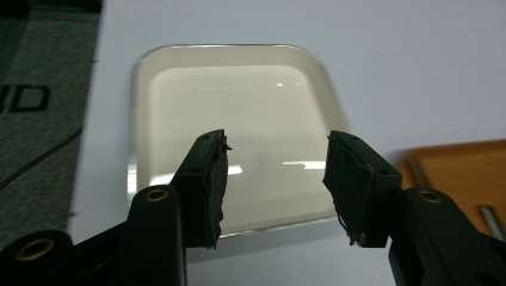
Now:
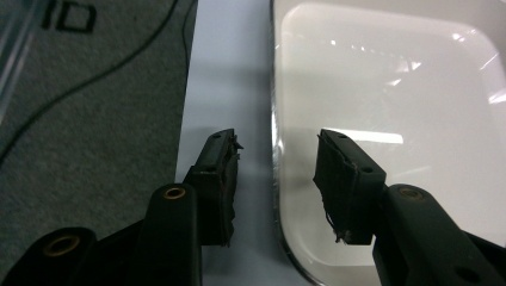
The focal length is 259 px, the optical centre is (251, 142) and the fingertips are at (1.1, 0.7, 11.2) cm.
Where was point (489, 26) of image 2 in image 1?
[302, 66]
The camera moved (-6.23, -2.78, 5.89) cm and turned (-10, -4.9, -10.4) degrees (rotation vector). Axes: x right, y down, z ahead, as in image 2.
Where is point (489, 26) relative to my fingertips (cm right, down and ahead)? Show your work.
Match in image 1: (302, 66)
Lens distortion: small
With the camera's turn undone = (302, 66) rotated by (10, 4.9, 10.4) degrees = (348, 25)
Disparity in x = 348 − 489 = -141 px
Pixels from centre = 348 − 251 = 97 px
Depth = (focal length × move right − pixels from centre × move ahead) ÷ disparity = (259 × (-6.23) − 97 × 5.89) ÷ (-141) = (-1613.57 − 571.33) ÷ (-141) = -2184.9 ÷ (-141) = 15.5 cm
Right of the camera = (x − centre x) × depth ÷ focal length = (489 − 251) × 15.5 ÷ 259 = 14.2 cm
Down from the camera = (y − centre y) × depth ÷ focal length = (26 − 142) × 15.5 ÷ 259 = -6.9 cm
Offset = (right, down, depth) − fingertips = (14.2, -6.9, 15.5) − (1.1, 0.7, 11.2) = (13.1, -7.6, 4.3) cm
Between the fingers? no
